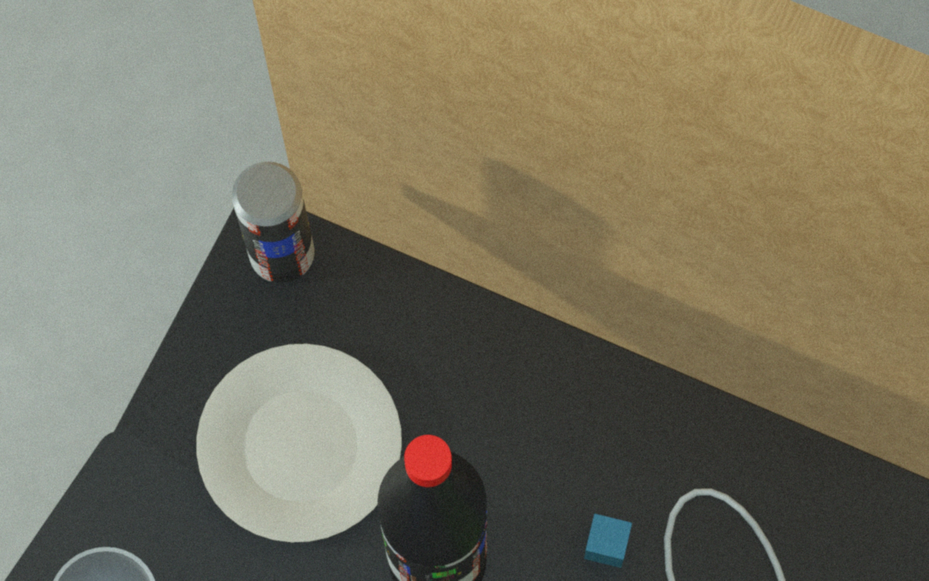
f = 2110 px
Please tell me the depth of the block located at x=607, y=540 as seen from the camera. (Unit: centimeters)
161 centimetres.
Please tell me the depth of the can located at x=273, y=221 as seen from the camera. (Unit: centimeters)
159 centimetres.
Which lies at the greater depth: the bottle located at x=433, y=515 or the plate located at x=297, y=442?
The plate.
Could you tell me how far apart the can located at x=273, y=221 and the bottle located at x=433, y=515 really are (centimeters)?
30 centimetres.
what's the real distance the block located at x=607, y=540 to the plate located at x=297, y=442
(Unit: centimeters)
26 centimetres.
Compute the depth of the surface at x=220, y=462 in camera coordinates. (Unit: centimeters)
165 centimetres.
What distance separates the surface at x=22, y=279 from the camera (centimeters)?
247 centimetres.
